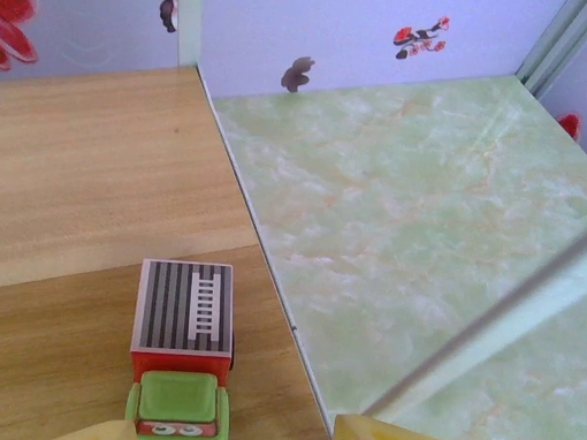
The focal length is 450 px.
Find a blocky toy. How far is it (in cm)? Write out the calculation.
Position in the image: (182, 349)
Edges: (132, 358), (232, 364)
Size in pixels = sqrt((232 - 132)**2 + (364 - 358)**2) = 100 px
Physical size ~ 2.6 cm
Depth = focal length * physical size / size in pixels = 450 * 2.6 / 100 = 11.7 cm
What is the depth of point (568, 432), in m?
0.32
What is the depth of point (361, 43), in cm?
46.7
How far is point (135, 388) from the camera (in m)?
0.13
